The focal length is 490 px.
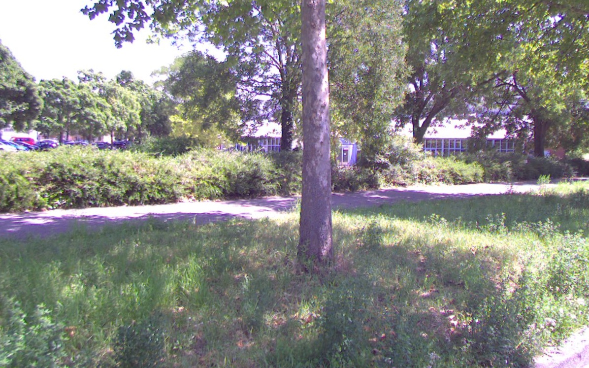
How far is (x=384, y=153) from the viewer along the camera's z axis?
20.3 metres

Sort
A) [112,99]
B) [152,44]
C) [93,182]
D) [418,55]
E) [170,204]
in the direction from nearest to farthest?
1. [152,44]
2. [93,182]
3. [170,204]
4. [418,55]
5. [112,99]

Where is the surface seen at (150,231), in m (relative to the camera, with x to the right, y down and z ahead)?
(-2.19, 0.69, 7.44)

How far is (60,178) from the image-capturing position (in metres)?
10.8

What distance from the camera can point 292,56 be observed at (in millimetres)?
18102

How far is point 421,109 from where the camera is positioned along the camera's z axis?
33426 mm

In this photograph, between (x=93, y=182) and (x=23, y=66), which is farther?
(x=23, y=66)

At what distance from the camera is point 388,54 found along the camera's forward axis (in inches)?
672

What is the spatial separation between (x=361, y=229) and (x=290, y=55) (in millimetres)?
13633

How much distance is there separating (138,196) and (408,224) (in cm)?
651

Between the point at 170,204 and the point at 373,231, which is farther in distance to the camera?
the point at 170,204

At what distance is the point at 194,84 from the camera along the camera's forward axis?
23080 mm

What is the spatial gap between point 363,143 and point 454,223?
12099 millimetres

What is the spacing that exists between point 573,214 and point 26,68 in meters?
40.2

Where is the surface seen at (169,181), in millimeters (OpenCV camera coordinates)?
(-3170, -74, 12338)

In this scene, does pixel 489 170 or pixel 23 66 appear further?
pixel 23 66

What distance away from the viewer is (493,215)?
34.0ft

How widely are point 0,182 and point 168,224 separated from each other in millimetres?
4600

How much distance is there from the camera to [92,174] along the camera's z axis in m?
11.2

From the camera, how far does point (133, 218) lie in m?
9.68

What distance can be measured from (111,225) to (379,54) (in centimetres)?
1244

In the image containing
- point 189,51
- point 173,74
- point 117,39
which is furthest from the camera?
point 189,51

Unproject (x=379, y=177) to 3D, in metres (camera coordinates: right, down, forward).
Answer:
(3.18, -0.24, 18.23)
